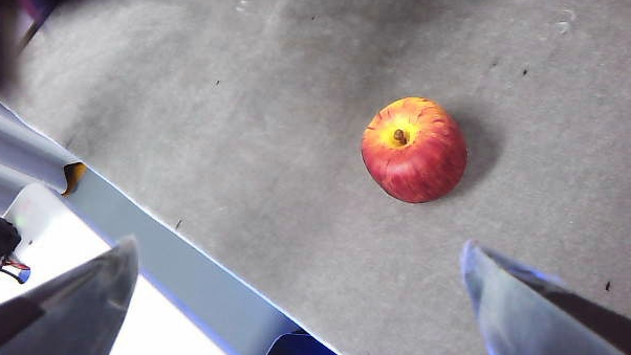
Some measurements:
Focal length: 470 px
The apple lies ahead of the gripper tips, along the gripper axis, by 18 centimetres.
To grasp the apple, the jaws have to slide right.
